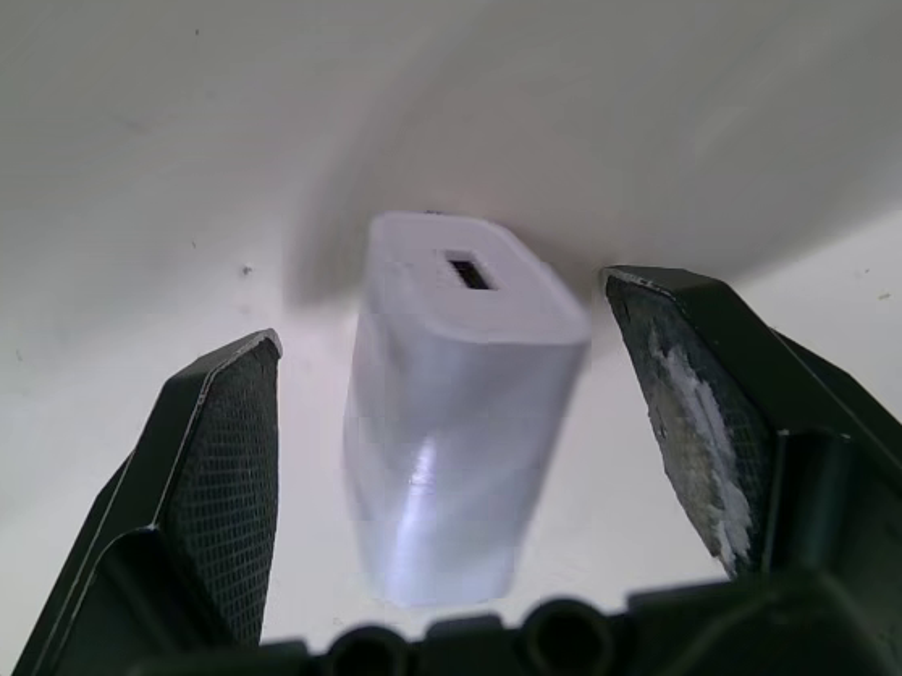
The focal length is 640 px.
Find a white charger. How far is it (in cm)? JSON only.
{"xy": [456, 416], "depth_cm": 7.8}
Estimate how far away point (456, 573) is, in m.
0.091
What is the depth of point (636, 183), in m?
0.096
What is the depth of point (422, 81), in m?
0.095
